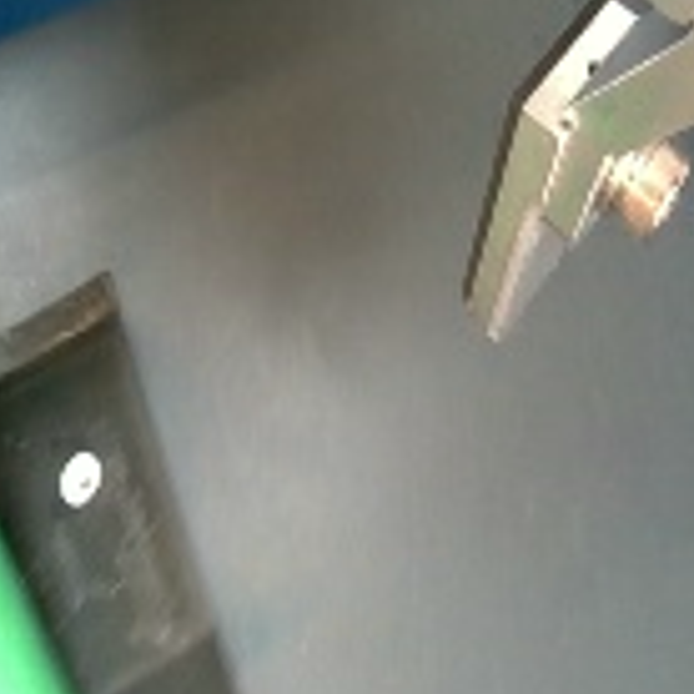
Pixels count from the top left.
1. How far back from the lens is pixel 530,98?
4.2 inches
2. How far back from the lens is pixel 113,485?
8.7 inches
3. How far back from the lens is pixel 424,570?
10.0 inches
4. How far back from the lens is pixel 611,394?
10.8 inches
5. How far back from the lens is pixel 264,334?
9.5 inches
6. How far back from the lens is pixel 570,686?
10.5 inches
